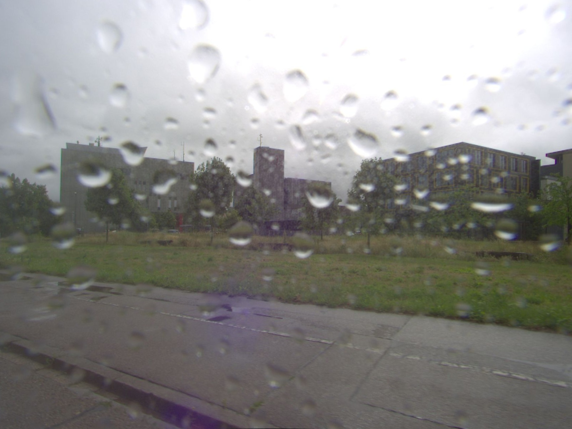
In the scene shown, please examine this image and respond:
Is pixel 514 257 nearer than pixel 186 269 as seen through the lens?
No

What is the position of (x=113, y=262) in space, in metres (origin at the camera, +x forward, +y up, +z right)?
(13.60, -1.82, -6.85)

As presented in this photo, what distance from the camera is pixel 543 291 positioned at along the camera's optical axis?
331 inches

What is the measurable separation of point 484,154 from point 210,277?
65.9 metres

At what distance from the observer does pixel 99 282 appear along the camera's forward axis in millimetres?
8902

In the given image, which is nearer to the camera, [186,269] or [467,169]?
[186,269]

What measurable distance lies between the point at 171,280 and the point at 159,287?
0.65 m

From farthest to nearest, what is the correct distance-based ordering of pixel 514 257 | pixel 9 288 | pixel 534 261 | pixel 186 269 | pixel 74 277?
pixel 514 257 → pixel 534 261 → pixel 186 269 → pixel 74 277 → pixel 9 288

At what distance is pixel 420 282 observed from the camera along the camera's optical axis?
9577 mm

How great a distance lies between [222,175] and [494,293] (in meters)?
20.7

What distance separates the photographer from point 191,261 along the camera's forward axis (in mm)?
14675

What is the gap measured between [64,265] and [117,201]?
68.5 feet

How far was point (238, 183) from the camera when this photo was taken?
27.5 metres

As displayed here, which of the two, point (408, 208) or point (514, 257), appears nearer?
point (514, 257)

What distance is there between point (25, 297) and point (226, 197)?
20.0 meters

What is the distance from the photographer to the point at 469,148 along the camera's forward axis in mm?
60982

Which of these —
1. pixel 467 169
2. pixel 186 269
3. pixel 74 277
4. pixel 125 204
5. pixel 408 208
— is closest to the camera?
pixel 74 277

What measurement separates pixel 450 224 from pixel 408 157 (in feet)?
110

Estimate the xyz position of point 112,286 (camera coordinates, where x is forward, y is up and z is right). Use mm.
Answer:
(8545, -1728, -4342)

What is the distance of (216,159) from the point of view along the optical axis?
26.1m

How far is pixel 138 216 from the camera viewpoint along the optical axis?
172ft

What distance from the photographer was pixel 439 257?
1851 cm

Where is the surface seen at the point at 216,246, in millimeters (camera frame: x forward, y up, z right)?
(25825, -2300, -5209)
